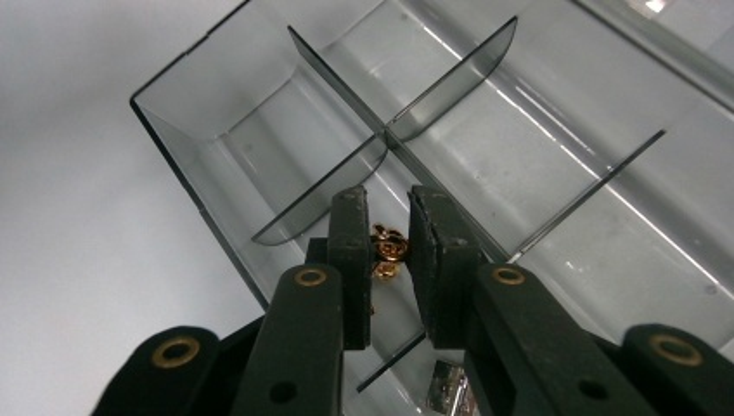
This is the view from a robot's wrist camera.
1. Who is nearer to the camera, the spot at pixel (487, 274) or the spot at pixel (655, 118)?
That's the spot at pixel (487, 274).
2. Estimate how far from the lens the small gold fittings seen at (386, 248) is.
Roughly 91 millimetres from the viewpoint.
3. Give me the depth of the spot at pixel (502, 80).
Depth: 147 millimetres.
4. Okay, the spot at pixel (307, 300) versus the spot at pixel (51, 255): which one's closer to the camera?
The spot at pixel (307, 300), it seems.
5. In this picture, how far from the camera is the spot at pixel (253, 392)?
Close to 44 millimetres.
